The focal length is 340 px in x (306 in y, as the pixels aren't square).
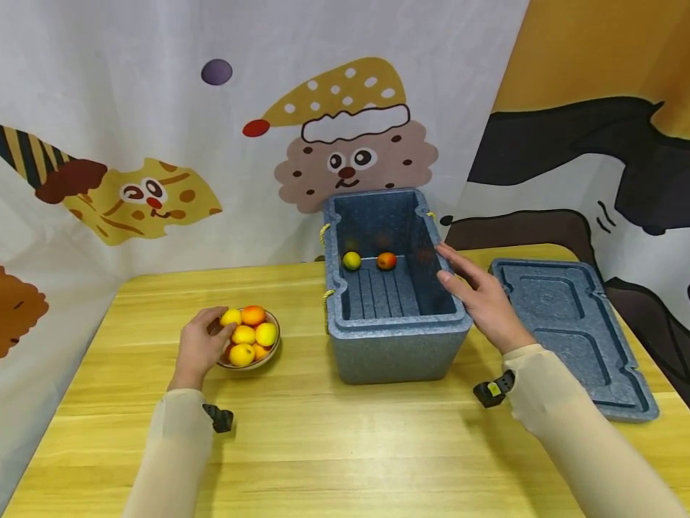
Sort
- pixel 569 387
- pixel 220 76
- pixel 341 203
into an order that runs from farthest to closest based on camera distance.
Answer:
pixel 341 203 → pixel 220 76 → pixel 569 387

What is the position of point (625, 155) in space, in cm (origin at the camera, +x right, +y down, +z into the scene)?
(44.4, -18.2, 56.9)

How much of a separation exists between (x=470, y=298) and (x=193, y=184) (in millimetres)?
463

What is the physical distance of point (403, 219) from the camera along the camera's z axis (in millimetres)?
664

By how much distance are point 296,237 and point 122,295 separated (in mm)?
427

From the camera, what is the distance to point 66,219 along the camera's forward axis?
54.7 cm

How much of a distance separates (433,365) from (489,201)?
352 millimetres

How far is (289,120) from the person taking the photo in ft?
1.516

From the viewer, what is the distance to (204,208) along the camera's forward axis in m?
0.598

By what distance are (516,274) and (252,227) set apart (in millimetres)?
531

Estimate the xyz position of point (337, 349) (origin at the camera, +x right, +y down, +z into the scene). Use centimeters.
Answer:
(-1.1, 13.3, 45.1)

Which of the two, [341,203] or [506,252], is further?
[506,252]

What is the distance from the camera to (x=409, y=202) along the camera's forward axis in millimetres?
621

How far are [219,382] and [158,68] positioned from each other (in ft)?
1.735

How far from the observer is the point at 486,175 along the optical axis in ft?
1.946

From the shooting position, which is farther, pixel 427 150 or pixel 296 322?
pixel 296 322

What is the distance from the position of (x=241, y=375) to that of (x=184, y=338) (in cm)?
14.4

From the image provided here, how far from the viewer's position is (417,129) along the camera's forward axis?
1.682 feet

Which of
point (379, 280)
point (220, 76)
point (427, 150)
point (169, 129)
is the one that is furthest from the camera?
point (379, 280)

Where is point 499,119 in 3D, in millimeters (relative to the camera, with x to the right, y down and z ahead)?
(224, -225, 507)

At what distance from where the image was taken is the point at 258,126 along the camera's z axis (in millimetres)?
466

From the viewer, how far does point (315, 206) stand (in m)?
0.621
